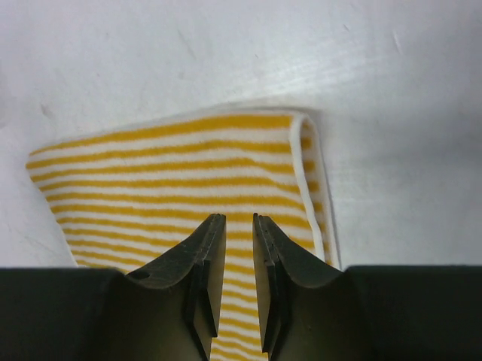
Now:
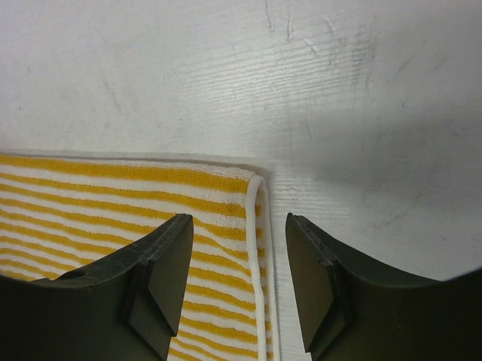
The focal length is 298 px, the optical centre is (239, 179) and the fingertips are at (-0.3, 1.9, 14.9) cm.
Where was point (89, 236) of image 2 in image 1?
[152, 201]
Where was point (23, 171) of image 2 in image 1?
[93, 147]
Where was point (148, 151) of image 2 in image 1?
[222, 95]
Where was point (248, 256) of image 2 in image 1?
[300, 190]
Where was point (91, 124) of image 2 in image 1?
[165, 77]
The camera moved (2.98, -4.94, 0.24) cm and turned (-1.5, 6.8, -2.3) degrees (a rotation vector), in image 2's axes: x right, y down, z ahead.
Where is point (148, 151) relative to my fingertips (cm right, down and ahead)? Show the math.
In image 1: (222, 95)
Lens distortion: small
With the camera's turn undone = (222, 95) rotated by (1.5, -6.8, 2.3) degrees = (189, 84)
Disparity in y = 84 - 151 = -67 px
Pixels from centre = 84 - 179 = -95 px
Depth = (focal length * move down - pixels from centre * move ahead) / disparity = (298 * (-4.94) - (-95) * 0.24) / (-67) = (-1472.12 - (-22.8)) / (-67) = -1449.32 / (-67) = 21.6 cm
Right of the camera = (x - centre x) * depth / focal length = (148 - 239) * 21.6 / 298 = -6.6 cm
Down from the camera = (y - centre y) * depth / focal length = (151 - 179) * 21.6 / 298 = -2.0 cm
From the fingertips = (right, down, depth) - fingertips = (-6.6, -2.0, 21.6) - (-0.3, 1.9, 14.9) = (-6.3, -3.9, 6.7) cm
Would the fingertips close on that exact spot? no
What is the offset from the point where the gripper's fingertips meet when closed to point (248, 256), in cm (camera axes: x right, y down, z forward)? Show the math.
In image 1: (300, 190)
Lens distortion: small
With the camera's turn undone = (300, 190) rotated by (1.5, -6.8, 2.3) degrees = (264, 184)
Disparity in y = 184 - 256 = -72 px
Pixels from centre = 184 - 179 = 5 px
Depth = (focal length * move down - pixels from centre * move ahead) / disparity = (298 * (-4.94) - 5 * 0.24) / (-72) = (-1472.12 - 1.2) / (-72) = -1473.32 / (-72) = 20.5 cm
Right of the camera = (x - centre x) * depth / focal length = (248 - 239) * 20.5 / 298 = 0.6 cm
Down from the camera = (y - centre y) * depth / focal length = (256 - 179) * 20.5 / 298 = 5.3 cm
From the fingertips = (right, down, depth) - fingertips = (0.6, 5.3, 20.5) - (-0.3, 1.9, 14.9) = (0.9, 3.4, 5.6) cm
Would the fingertips close on that exact spot? no
